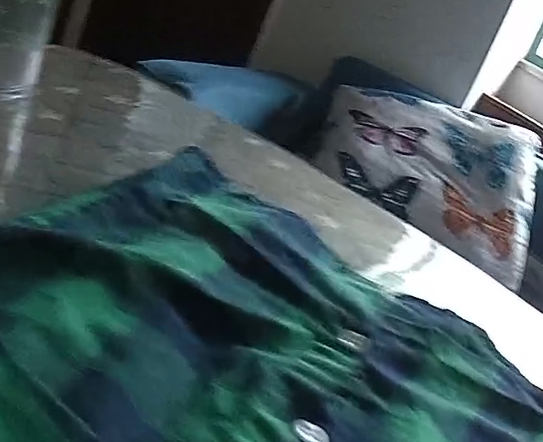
[request] Can you see whether point (376, 263) or point (277, 252) is farther from the camera?
A. point (277, 252) B. point (376, 263)
[reply] B
[request] Is it more than 400 centimeters from the camera to point (442, 127)?
A. No B. Yes
[reply] A
[request] What is the depth value of point (103, 372)?
A. 21.8 centimeters B. 12.1 centimeters
[reply] A
